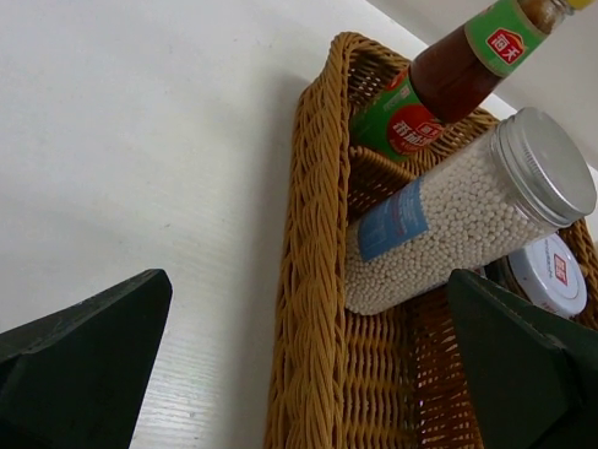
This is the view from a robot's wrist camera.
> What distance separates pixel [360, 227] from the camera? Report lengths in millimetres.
283 millimetres
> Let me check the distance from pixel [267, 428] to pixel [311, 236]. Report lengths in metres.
0.104 metres
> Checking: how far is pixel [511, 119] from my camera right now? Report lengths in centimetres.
21.3 centimetres
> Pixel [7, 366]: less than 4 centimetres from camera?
nope
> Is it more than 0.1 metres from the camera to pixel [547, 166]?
yep
